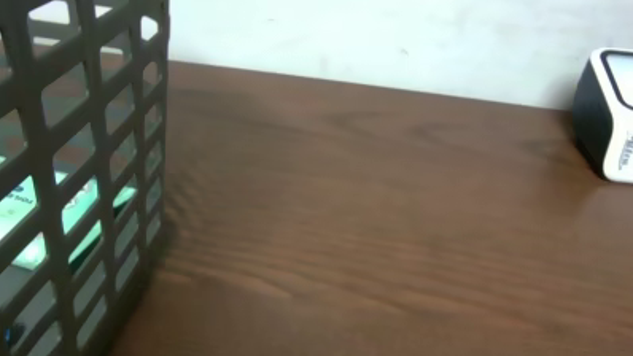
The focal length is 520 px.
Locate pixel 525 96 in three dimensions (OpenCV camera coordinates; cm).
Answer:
(24.0, -9.3, 59.3)

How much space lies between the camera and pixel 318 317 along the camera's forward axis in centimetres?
31.4

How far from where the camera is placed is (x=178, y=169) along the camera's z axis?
1.431 ft

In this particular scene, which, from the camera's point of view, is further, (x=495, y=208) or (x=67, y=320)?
(x=495, y=208)

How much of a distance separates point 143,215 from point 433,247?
20.5 centimetres

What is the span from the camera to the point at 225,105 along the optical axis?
54.1cm

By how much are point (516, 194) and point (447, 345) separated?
190mm

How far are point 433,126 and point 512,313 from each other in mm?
252

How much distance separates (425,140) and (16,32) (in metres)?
0.41

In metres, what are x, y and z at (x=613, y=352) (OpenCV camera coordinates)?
(0.182, 0.107, 0.307)

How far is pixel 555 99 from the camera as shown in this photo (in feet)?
1.93

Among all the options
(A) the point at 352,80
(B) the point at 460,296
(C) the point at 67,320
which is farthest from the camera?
(A) the point at 352,80

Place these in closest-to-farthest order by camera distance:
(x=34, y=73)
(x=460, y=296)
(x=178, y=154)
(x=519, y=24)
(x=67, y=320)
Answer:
(x=34, y=73)
(x=67, y=320)
(x=460, y=296)
(x=178, y=154)
(x=519, y=24)

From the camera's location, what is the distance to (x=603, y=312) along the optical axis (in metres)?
0.33

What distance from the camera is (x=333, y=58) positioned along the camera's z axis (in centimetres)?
59.8

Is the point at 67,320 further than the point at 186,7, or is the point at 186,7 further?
the point at 186,7

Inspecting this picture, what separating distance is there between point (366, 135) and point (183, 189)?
0.617ft

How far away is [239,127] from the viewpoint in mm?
504

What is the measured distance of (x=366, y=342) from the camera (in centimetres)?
30.0

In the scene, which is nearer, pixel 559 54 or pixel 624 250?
pixel 624 250

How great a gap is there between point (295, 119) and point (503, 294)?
0.27 metres

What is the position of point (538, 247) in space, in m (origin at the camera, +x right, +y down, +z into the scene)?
(0.168, 0.052, 0.386)

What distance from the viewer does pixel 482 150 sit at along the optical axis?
50.2 cm
